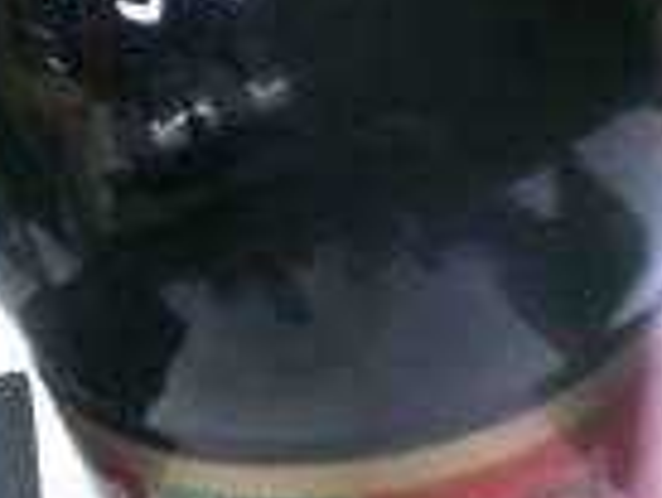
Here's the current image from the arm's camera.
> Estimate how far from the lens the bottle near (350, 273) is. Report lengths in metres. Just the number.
0.067
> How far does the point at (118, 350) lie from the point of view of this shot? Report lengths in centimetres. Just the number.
7.4
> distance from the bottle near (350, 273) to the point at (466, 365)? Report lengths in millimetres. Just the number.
12
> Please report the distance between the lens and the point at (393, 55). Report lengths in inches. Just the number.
2.5
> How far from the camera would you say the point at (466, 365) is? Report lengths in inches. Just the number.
2.9
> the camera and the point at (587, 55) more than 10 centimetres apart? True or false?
False.
